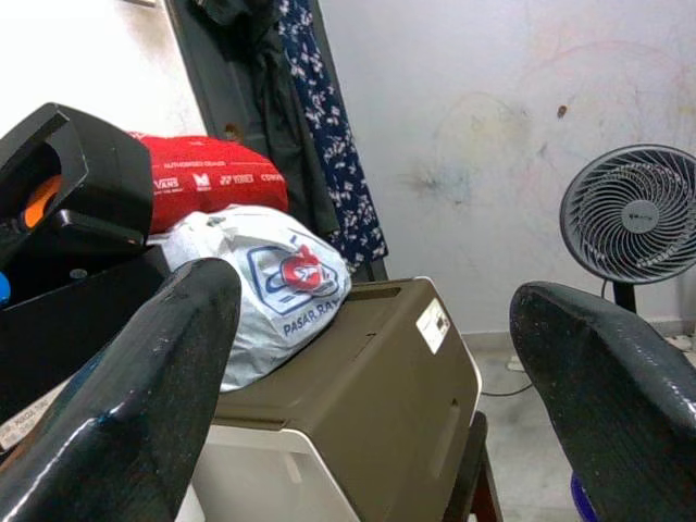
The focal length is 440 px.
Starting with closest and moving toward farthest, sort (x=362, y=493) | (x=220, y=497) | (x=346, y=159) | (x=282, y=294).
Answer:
(x=362, y=493), (x=220, y=497), (x=282, y=294), (x=346, y=159)

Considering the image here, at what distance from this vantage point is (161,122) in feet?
2.91

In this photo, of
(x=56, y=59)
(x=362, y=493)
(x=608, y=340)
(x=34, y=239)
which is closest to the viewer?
(x=608, y=340)

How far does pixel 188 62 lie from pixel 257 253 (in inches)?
25.39

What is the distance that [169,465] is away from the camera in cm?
6.8

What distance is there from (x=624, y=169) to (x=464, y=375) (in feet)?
1.69

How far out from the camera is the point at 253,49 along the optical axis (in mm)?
1152

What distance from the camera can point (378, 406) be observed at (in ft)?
1.52

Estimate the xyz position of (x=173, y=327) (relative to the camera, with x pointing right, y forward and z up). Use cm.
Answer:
(-2.8, 6.8, -1.1)

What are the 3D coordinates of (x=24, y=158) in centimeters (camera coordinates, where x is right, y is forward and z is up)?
(-27.7, 37.4, 8.5)

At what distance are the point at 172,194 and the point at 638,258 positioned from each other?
0.83 meters

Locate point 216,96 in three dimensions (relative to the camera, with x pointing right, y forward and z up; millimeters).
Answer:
(-322, 1053, 389)

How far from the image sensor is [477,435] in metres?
0.75

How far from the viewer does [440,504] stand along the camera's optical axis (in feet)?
1.61

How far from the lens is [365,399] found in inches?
17.84

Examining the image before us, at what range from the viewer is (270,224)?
59.5cm

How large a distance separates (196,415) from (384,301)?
588 mm

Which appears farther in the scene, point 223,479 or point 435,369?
point 435,369

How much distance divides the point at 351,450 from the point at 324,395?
56 mm

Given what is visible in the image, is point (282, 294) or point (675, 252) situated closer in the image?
point (282, 294)

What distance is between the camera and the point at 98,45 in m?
0.78

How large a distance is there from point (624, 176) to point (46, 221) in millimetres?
903

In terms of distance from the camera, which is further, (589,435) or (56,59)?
(56,59)
